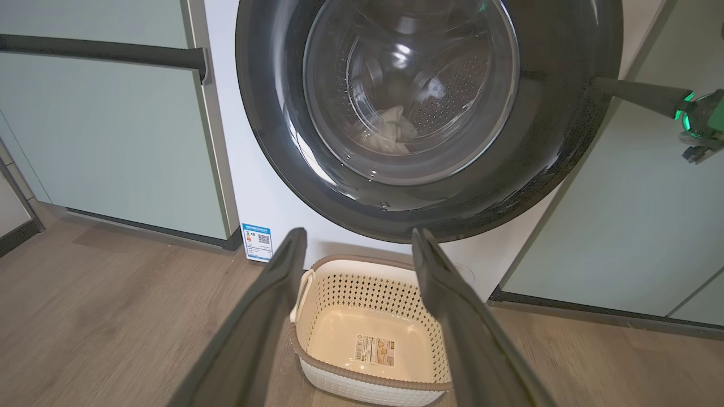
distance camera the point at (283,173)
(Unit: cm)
Maybe 48.1 cm.
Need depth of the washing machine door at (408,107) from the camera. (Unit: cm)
Maybe 43.6 cm.
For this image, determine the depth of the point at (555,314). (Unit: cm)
68.0 cm or so.
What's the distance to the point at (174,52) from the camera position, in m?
0.424 m from the camera.
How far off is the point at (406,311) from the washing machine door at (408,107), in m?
Looks like 0.428 m.
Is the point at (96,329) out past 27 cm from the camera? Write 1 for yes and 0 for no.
1
